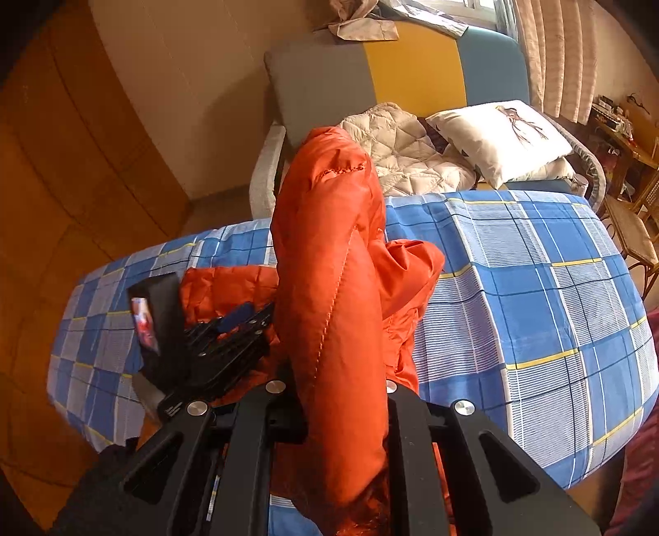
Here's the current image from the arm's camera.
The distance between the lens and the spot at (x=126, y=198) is 0.982 m.
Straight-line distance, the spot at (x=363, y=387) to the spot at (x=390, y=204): 0.437 m.
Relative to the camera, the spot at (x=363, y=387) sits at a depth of 0.066 m.
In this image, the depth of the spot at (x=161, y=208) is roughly 1.259 m.
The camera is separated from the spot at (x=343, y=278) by 0.076 m.
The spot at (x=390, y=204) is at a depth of 0.457 m.
